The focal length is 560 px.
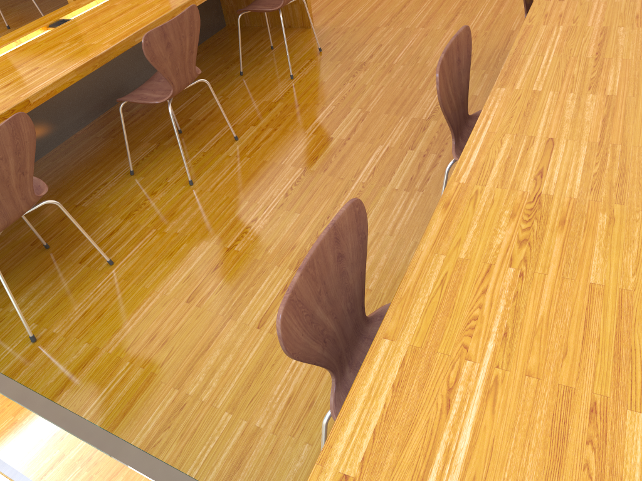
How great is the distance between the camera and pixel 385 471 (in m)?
0.80

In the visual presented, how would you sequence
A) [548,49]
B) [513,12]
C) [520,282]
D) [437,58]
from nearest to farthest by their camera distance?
[520,282] → [548,49] → [437,58] → [513,12]

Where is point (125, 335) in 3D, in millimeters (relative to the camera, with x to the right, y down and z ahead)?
(-674, 327, 1912)

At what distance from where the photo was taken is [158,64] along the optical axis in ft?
7.47

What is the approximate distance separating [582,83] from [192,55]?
162cm

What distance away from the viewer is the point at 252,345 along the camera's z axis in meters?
1.80

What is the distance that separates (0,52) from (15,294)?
120 cm

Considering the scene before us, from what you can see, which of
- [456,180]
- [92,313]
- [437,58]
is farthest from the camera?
[437,58]

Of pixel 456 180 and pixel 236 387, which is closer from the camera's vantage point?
pixel 456 180

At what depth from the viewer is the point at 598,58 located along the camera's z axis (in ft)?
5.55

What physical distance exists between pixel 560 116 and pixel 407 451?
3.41 feet

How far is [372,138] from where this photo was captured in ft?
8.81

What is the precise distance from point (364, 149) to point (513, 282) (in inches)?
65.6

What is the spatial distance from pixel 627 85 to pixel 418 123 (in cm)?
126

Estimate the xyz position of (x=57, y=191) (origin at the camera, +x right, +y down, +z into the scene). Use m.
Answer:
(-1.28, -0.24, 2.70)

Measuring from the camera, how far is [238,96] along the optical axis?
3.25 m

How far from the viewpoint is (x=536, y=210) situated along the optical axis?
1193mm

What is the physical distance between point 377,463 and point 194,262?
58.4 inches

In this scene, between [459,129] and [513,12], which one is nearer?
[459,129]

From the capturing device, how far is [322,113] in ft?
9.70

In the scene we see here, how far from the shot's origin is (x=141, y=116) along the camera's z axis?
10.6 ft

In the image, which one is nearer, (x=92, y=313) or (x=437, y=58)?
(x=92, y=313)

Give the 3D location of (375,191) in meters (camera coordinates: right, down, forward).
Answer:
(0.23, -0.21, 2.35)
